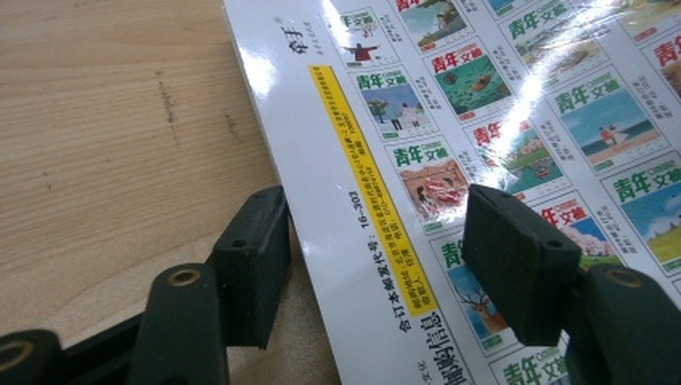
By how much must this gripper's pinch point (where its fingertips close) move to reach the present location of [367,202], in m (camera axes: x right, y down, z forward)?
(-0.002, -0.005, -0.013)

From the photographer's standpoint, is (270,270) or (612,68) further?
(612,68)

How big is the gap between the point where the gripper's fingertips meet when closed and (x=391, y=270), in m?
0.025

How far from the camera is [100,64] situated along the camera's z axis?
0.476 ft

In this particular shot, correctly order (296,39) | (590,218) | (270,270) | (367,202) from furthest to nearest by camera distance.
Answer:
(296,39) → (590,218) → (367,202) → (270,270)

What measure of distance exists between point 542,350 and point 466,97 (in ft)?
0.324

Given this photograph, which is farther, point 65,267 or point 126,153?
point 126,153

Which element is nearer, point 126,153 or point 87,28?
point 126,153

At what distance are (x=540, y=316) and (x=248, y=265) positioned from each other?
0.060 m

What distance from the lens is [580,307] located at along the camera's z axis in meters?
0.064

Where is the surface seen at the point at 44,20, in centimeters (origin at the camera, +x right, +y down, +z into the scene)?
(-13.1, -7.6, 15.3)

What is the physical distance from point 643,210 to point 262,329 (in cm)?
13.5

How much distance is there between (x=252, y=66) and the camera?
126mm

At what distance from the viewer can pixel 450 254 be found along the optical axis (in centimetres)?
9.8

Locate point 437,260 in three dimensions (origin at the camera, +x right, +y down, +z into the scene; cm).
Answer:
(2.7, 1.9, 9.7)

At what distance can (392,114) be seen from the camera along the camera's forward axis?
13.0 centimetres

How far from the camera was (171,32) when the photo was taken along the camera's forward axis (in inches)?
6.34

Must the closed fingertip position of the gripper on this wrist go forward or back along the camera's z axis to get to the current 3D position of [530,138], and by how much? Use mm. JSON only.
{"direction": "forward", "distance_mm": 23}

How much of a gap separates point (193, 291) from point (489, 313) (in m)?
0.073

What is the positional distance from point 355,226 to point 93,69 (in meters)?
0.131

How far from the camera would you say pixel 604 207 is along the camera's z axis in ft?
0.409

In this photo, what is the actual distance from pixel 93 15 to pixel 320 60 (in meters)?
0.110

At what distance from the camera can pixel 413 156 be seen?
12.6cm

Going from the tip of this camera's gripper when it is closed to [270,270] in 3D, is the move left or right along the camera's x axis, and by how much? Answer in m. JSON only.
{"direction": "left", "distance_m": 0.025}

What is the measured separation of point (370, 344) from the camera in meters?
0.084

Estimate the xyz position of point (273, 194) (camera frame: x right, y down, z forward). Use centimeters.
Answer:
(-1.8, 0.1, 9.3)

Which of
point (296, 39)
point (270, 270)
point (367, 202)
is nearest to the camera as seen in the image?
point (270, 270)
